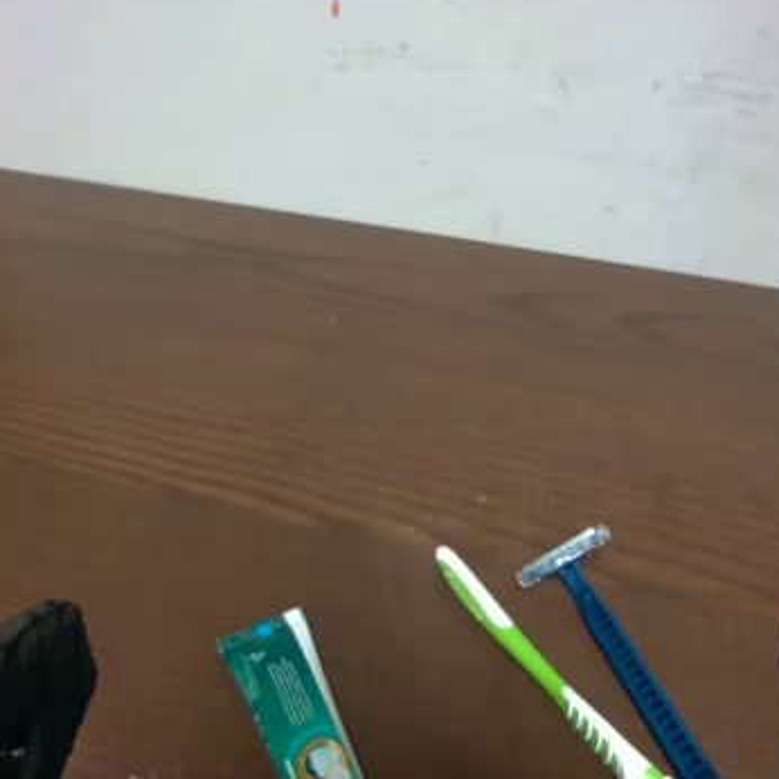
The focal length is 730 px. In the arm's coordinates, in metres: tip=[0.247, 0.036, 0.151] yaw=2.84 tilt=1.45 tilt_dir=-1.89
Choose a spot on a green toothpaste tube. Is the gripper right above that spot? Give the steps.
Green toothpaste tube: at (271, 656)
Where the gripper would land: below the picture
Offset right in the picture ≈ -0.037 m
Offset up in the picture ≈ 0.105 m
Picture right, in the arm's axes = (cos(yaw), sin(yaw)) = (cos(2.84), sin(2.84)) = (-0.955, 0.297)
Picture up, in the arm's axes = (-sin(yaw), cos(yaw)) = (-0.297, -0.955)
Move = offset right × picture right + offset up × picture up = -0.037 × (-0.955, 0.297) + 0.105 × (-0.297, -0.955) = (0.004, -0.111) m
New position = tip + move = (0.247, 0.036) + (0.004, -0.111) = (0.251, -0.075) m
Length of the move = √(0.004² + (-0.111)²) = 0.111 m
Lined up (within 0.02 m)? 0.111 ≥ 0.02, so no
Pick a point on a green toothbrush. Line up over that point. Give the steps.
Green toothbrush: at (611, 746)
Where the gripper would land: below the picture
Offset right in the picture ≈ 0.082 m
Offset up in the picture ≈ 0.076 m
Picture right, in the arm's axes = (cos(yaw), sin(yaw)) = (cos(2.84), sin(2.84)) = (-0.955, 0.297)
Picture up, in the arm's axes = (-sin(yaw), cos(yaw)) = (-0.297, -0.955)
Move = offset right × picture right + offset up × picture up = 0.082 × (-0.955, 0.297) + 0.076 × (-0.297, -0.955) = (-0.101, -0.048) m
New position = tip + move = (0.247, 0.036) + (-0.101, -0.048) = (0.146, -0.012) m
Length of the move = √((-0.101)² + (-0.048)²) = 0.112 m
Lined up before the move (within 0.02 m)? 0.112 ≥ 0.02, so no
